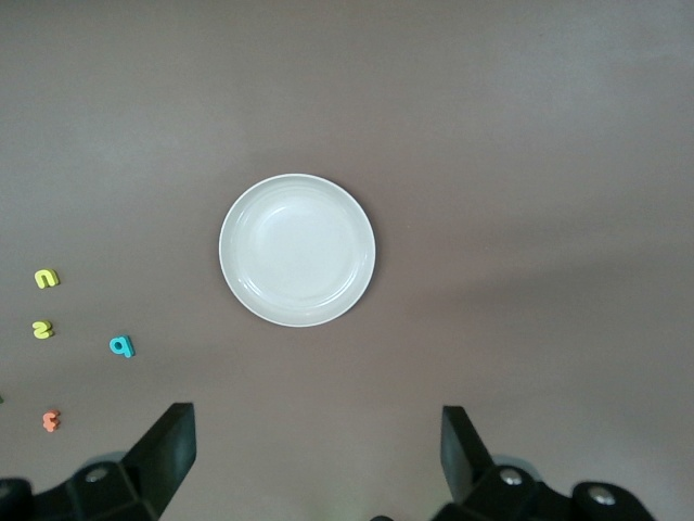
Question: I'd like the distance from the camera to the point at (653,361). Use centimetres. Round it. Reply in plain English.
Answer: It's 59 cm away.

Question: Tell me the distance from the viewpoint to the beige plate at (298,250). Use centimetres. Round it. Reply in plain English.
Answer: 55 cm from the camera.

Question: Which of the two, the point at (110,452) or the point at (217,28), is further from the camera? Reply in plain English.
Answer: The point at (110,452), I'd say.

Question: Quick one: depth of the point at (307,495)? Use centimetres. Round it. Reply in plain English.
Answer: Around 64 cm.

